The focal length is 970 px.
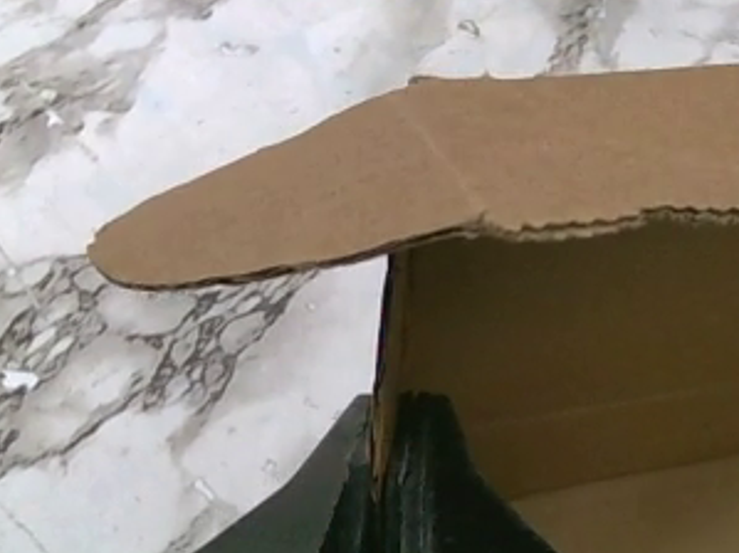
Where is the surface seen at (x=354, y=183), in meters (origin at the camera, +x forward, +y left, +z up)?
(0.101, 0.001, 0.010)

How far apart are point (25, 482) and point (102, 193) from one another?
0.087 m

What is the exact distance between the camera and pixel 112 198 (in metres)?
0.288

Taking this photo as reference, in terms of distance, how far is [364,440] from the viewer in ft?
0.395

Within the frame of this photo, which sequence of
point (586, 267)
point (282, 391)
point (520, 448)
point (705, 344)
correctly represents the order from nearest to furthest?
point (586, 267) < point (705, 344) < point (520, 448) < point (282, 391)

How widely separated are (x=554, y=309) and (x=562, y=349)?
0.64 inches

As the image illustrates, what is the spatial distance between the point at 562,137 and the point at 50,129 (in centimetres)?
22.8

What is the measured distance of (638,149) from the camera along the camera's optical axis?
100 mm

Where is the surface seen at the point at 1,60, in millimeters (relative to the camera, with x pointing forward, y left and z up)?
(310, 114, 67)

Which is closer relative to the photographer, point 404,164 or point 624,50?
point 404,164

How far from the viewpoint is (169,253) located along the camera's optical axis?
0.326ft

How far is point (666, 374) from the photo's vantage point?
0.189 metres

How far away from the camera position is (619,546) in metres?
0.240

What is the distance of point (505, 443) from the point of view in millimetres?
205

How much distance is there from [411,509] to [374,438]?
26 millimetres

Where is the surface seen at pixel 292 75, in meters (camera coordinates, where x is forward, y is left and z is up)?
(0.317, 0.024, 0.065)

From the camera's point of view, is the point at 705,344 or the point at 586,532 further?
the point at 586,532

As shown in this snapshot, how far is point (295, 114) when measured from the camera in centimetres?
30.9

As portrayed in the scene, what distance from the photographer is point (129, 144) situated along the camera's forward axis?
298mm

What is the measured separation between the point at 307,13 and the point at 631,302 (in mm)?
207

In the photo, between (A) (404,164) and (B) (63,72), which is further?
(B) (63,72)

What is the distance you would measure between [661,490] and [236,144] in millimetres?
160

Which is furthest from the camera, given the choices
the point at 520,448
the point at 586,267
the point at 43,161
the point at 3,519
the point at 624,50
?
the point at 624,50
